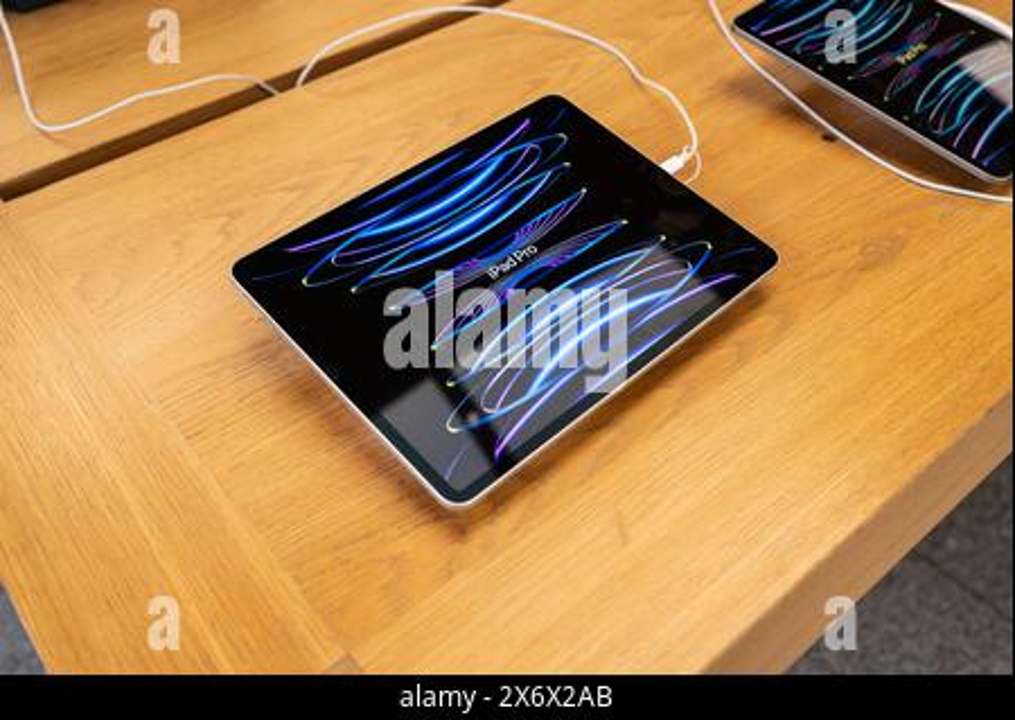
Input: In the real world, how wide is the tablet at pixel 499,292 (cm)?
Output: 19.5 cm, roughly.
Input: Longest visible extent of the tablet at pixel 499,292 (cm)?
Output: close to 28.5 cm
